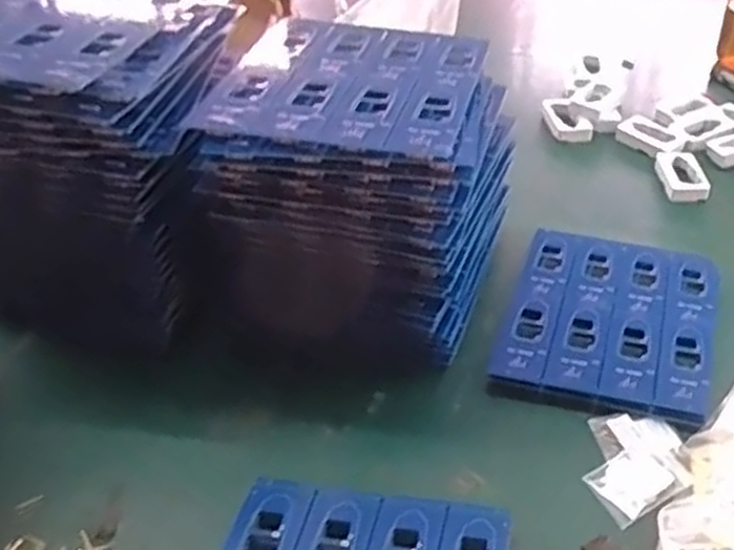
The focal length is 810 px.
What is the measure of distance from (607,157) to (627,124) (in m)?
0.056

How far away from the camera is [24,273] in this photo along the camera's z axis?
65.9 cm

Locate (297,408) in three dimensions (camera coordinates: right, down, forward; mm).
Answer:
(-45, 97, 604)

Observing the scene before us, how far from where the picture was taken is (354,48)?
0.624m

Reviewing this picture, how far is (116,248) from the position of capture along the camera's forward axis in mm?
617

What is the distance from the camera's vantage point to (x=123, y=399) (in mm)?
640

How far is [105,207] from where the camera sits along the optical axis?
600 millimetres

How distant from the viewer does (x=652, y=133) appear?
0.849 metres

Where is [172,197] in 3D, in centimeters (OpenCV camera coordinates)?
(-12.2, -5.0, 58.6)

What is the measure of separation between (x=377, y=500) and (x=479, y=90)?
0.295 m

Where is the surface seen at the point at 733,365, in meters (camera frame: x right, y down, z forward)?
(0.276, 0.068, 0.566)

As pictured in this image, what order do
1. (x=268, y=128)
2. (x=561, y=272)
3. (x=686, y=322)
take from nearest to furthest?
(x=268, y=128) < (x=686, y=322) < (x=561, y=272)

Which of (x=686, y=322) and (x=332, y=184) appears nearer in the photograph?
(x=332, y=184)

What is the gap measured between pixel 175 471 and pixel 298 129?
0.241 meters

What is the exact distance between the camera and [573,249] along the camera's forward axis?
2.264 feet

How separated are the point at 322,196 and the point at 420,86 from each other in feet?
0.345

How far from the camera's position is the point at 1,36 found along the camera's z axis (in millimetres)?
602

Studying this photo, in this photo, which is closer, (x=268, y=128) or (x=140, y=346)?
(x=268, y=128)

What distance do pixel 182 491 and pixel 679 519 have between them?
1.051 feet

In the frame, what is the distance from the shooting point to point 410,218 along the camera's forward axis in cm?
52.9

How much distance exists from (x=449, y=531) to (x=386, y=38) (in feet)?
1.217

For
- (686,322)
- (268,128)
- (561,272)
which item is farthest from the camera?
(561,272)
